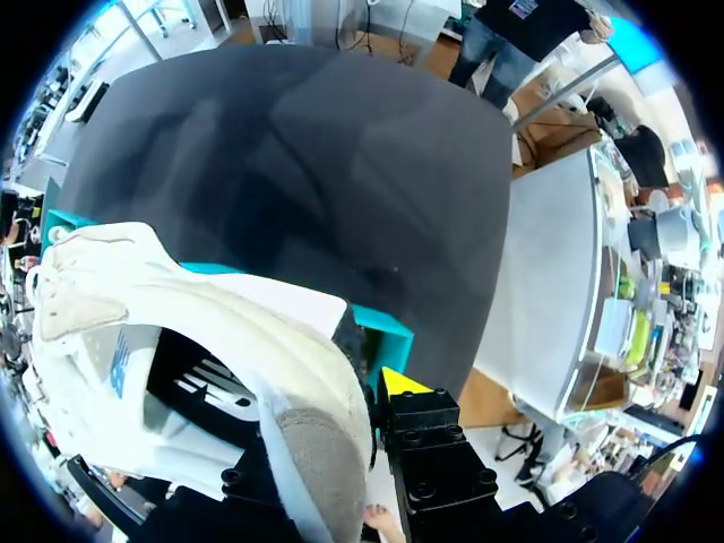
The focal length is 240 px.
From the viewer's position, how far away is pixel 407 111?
46.0cm

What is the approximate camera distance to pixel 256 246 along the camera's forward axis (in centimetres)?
43.0

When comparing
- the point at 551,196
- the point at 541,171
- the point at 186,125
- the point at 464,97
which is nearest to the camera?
the point at 186,125

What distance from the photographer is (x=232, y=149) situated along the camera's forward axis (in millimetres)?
415

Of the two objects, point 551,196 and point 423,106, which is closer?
point 423,106

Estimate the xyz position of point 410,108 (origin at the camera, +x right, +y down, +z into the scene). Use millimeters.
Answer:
(118, -403, 460)

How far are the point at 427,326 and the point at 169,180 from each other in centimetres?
67.9

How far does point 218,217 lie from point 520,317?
1.175 metres

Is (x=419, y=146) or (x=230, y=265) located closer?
(x=230, y=265)

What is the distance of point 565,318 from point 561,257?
25.4 centimetres

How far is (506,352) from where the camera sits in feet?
3.110

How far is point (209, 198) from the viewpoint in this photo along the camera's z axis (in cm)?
41.3

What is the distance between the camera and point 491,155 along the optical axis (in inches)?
19.22

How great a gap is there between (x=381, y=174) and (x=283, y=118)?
0.259 metres

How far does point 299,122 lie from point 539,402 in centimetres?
118.4

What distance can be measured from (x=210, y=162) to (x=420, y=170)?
0.462 meters

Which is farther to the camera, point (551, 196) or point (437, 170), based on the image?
point (551, 196)

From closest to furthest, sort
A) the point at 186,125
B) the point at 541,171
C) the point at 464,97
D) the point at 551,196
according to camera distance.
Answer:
the point at 186,125 < the point at 464,97 < the point at 551,196 < the point at 541,171

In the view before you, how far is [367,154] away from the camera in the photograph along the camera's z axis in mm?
451

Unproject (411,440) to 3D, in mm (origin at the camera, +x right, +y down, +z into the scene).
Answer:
(17, 56, 66)

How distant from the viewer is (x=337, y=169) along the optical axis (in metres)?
0.445

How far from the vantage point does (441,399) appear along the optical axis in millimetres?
84

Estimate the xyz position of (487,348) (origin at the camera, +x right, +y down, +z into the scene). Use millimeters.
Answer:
(663, 379, 1091)
